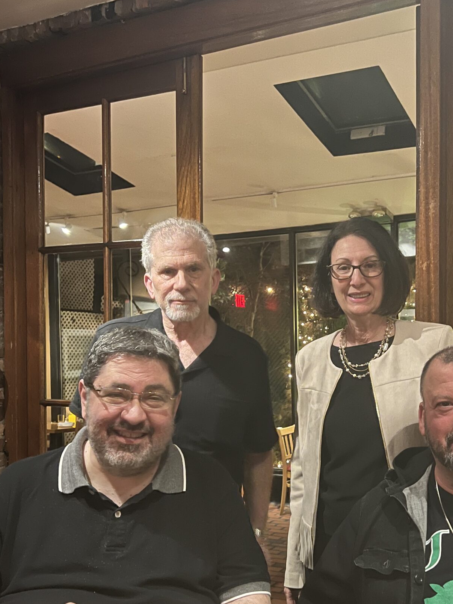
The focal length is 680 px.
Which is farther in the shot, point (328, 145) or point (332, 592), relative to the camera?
point (328, 145)

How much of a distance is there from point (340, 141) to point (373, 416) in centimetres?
96

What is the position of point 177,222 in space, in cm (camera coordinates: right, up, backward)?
(-15, 24, -213)

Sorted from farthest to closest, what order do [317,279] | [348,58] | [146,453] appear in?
[348,58], [317,279], [146,453]

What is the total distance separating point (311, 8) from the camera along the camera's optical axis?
7.61 ft

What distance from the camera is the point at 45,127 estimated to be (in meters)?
2.97

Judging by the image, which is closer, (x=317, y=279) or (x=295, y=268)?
(x=317, y=279)

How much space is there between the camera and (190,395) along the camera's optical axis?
1940mm

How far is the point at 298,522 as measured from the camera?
1919mm

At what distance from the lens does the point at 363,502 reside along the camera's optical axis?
1.70 m

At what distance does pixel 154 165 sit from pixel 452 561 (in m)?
1.77

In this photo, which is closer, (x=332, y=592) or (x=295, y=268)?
(x=332, y=592)

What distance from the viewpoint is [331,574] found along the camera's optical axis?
1.64m

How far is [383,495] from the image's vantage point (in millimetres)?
1649

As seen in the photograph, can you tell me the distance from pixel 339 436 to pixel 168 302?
0.62m

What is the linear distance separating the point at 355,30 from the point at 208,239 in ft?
2.86

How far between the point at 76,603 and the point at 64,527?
0.56ft

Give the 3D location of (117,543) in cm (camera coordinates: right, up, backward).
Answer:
(-25, -55, -153)

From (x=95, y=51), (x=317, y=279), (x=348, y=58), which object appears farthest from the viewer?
(x=95, y=51)

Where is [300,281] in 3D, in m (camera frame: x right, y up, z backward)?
(0.24, 0.06, -2.19)

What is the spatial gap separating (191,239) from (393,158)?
70 centimetres

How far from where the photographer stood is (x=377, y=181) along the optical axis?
214cm

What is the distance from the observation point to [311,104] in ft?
7.79
